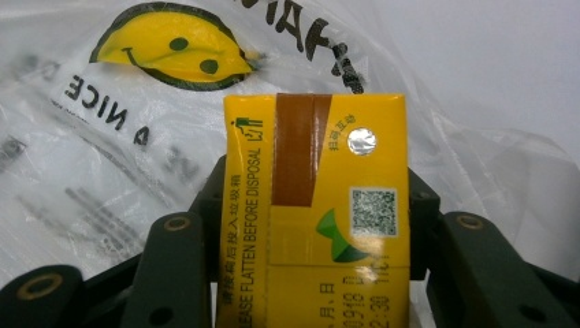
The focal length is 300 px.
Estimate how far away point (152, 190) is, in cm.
17.6
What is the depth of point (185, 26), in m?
0.193
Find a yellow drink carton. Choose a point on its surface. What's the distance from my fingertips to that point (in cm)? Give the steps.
Where the fingertips would meet: pixel (312, 181), depth ≈ 11.2 cm
Yellow drink carton: pixel (315, 211), depth ≈ 7.0 cm
Ahead = object depth - fingertip depth = 7.0 - 11.2 = -4.2 cm
Right of the fingertips ≈ -0.3 cm
Down from the fingertips ≈ 0.5 cm
Total distance = √(ahead² + right² + down²) = √((-4.2)² + (-0.3)² + 0.5²) = 4.2 cm
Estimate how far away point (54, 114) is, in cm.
19.1
